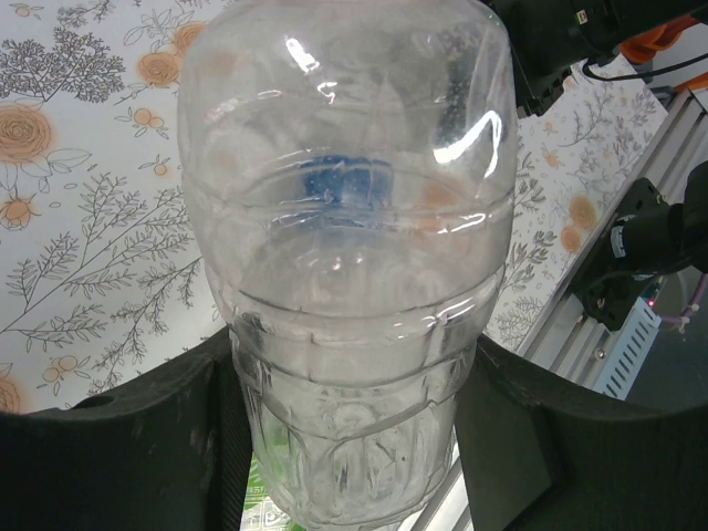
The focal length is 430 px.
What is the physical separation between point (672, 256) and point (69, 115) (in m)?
0.52

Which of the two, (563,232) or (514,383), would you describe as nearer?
(514,383)

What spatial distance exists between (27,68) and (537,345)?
0.46 metres

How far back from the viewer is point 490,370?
0.305 feet

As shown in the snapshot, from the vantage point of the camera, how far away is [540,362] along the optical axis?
0.40 m

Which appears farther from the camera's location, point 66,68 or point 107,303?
point 66,68

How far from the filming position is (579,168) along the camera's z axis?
1.584ft

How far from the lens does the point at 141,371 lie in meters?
0.28

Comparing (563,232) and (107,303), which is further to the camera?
(563,232)

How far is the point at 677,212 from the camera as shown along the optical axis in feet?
1.36

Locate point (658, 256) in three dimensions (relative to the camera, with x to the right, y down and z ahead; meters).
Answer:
(0.303, -0.010, 0.420)

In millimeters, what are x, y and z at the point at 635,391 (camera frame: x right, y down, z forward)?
(292, 128, 439)

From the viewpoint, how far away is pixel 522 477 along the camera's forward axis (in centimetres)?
7.5

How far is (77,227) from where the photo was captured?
281mm

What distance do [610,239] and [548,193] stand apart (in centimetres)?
8.7

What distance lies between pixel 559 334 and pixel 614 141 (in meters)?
0.27

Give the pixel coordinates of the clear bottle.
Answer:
(349, 254)

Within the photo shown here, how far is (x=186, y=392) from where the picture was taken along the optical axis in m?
0.08
